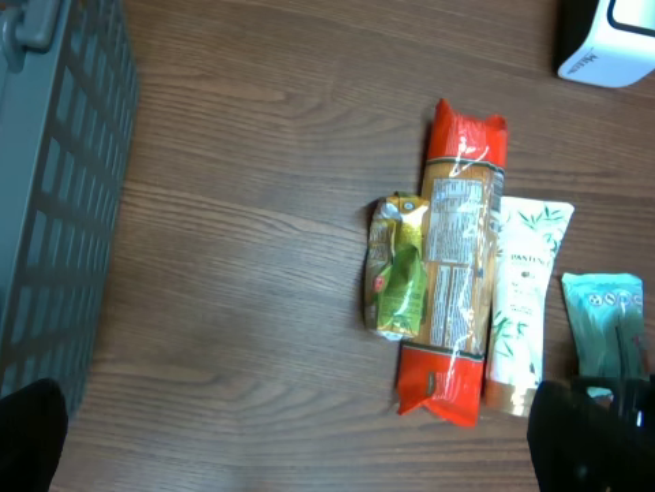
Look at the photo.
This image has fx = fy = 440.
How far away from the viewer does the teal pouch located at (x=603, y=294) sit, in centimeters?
44.2 cm
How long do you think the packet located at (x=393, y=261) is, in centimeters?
12.7 cm
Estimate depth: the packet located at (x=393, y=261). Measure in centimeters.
39.7 cm
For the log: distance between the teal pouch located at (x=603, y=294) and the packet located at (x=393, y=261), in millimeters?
230 mm
